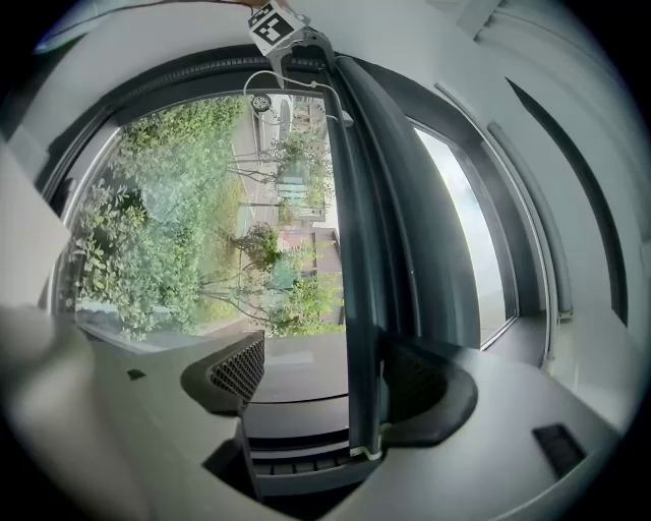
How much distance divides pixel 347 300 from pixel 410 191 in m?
0.087

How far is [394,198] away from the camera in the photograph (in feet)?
0.324

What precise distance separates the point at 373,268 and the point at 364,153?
9.6 cm

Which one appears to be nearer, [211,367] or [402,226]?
[211,367]

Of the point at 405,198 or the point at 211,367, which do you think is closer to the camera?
the point at 211,367

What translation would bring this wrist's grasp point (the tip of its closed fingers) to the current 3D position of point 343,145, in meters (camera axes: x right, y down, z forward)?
(0.024, -0.147, 0.005)

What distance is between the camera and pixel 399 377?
0.206ft

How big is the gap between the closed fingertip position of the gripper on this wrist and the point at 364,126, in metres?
0.183

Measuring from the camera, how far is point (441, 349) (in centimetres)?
5.1

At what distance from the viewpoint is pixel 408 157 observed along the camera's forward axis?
0.099 metres

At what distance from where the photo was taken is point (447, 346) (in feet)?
0.176

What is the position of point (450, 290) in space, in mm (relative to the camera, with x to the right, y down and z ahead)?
(76, 19, 76)

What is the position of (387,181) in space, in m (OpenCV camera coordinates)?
(0.047, -0.056, 0.102)

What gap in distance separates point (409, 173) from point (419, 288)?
8.2 centimetres

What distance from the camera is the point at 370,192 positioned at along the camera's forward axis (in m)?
0.106

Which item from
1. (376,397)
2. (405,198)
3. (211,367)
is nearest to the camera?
(211,367)

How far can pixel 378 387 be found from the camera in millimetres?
75

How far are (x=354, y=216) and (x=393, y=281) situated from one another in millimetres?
49

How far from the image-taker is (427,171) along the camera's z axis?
94 mm

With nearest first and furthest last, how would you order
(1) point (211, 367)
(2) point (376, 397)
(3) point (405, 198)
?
(1) point (211, 367)
(2) point (376, 397)
(3) point (405, 198)

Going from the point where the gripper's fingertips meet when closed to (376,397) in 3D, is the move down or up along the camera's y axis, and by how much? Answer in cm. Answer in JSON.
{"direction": "down", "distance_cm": 3.1}

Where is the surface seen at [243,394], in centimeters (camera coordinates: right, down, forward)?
(-4.2, 7.3, 6.1)

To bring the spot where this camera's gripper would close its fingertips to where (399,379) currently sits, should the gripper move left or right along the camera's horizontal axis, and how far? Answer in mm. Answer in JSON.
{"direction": "right", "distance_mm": 46}

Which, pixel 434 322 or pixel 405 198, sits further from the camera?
pixel 405 198

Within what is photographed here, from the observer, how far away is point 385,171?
10.3 cm

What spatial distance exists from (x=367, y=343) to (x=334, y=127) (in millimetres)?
176
